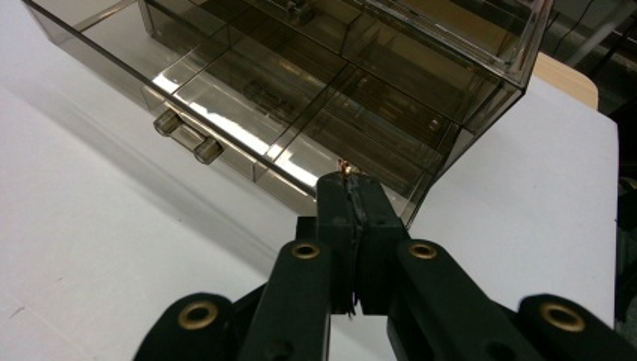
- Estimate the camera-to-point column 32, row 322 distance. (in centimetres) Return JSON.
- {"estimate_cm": 14.7}
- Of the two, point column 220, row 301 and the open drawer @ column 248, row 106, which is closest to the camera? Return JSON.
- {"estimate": "point column 220, row 301"}
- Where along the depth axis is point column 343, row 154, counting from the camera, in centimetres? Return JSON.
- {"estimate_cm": 22.4}
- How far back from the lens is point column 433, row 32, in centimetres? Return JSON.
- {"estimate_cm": 13.6}
